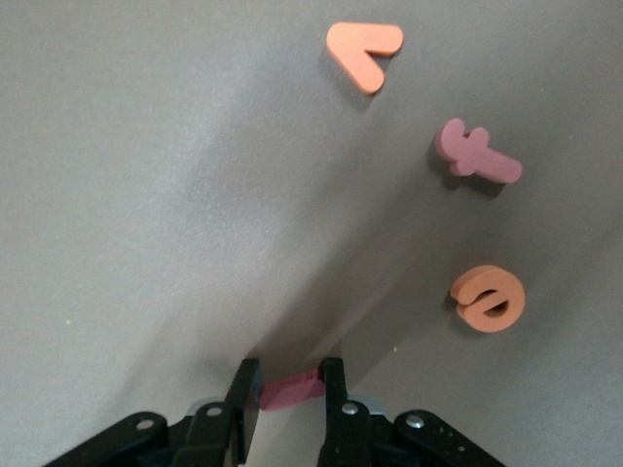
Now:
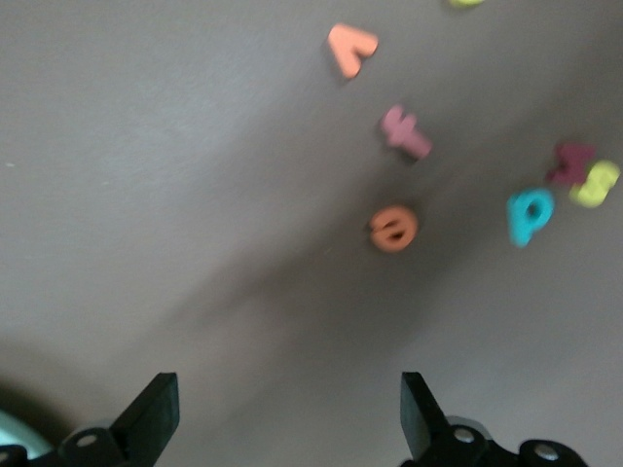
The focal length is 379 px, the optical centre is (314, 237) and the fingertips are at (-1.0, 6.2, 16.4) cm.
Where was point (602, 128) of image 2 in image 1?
out of view
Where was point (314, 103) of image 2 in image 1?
[329, 143]
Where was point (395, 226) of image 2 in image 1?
[493, 294]
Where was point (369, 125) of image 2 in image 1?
[417, 154]
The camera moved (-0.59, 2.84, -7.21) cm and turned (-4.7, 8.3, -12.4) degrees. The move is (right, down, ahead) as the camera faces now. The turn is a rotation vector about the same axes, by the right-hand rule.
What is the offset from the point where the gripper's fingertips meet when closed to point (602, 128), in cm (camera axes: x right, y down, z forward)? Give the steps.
In image 1: out of view, so can't triangulate
Depth ≈ 22.9 cm
Right of the camera ≈ 17.6 cm
Down from the camera ≈ -6.7 cm
Offset = (right, down, depth) − fingertips = (17.6, -6.7, 22.9) − (-1.0, 6.2, 16.4) = (18.6, -12.9, 6.5) cm
Between the fingers? no
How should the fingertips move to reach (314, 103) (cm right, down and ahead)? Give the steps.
In image 1: (329, 143)
Lens distortion: small
Without the rotation = (329, 143) rotated by (4.7, -8.3, 12.4) degrees = (298, 109)
Shift in x = 298 − 314 = -16 px
Pixels from centre = 298 − 314 = -16 px
Depth = (focal length × move right − pixels from centre × move ahead) / shift = (379 × (-0.59) − (-16) × (-7.21)) / (-16) = (-223.61 − 115.36) / (-16) = -338.97 / (-16) = 21.2 cm
Right of the camera = (x − centre x) × depth / focal length = (314 − 314) × 21.2 / 379 = 0.0 cm
Down from the camera = (y − centre y) × depth / focal length = (103 − 237) × 21.2 / 379 = -7.5 cm
Offset = (right, down, depth) − fingertips = (0.0, -7.5, 21.2) − (-1.0, 6.2, 16.4) = (1.0, -13.7, 4.8) cm
Between the fingers? no
